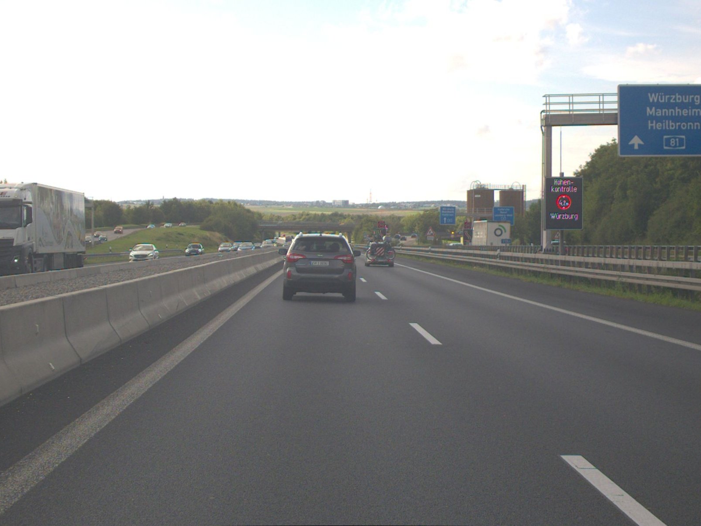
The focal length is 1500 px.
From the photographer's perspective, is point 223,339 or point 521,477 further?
point 223,339

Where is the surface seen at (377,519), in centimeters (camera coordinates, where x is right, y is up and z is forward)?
(15, -140, 826)

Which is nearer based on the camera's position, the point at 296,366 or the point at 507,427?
the point at 507,427

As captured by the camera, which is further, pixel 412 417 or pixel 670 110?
pixel 670 110

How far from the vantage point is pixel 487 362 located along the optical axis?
1908cm

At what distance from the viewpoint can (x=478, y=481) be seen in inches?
381

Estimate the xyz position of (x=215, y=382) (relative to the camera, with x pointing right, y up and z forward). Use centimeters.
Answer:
(-143, -125, 1588)

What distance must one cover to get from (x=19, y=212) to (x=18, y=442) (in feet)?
172

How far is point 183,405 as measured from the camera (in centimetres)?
1381

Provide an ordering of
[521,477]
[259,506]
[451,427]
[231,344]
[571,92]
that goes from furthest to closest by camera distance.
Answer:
[571,92]
[231,344]
[451,427]
[521,477]
[259,506]

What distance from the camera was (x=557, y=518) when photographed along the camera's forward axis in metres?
8.36

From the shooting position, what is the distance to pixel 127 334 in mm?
20949

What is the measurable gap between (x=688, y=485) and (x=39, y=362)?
747 cm

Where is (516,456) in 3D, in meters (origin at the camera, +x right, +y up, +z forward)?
(1.19, -1.37, 10.74)

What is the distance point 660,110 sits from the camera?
73.4 meters

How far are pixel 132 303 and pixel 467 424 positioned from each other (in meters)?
10.5

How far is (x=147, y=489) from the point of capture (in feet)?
29.6

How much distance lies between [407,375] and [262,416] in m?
4.39

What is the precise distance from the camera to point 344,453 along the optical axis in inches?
419

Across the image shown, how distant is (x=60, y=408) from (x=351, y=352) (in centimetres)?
744

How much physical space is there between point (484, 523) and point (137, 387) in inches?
299

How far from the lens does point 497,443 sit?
37.2ft

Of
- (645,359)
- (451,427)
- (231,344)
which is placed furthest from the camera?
(231,344)
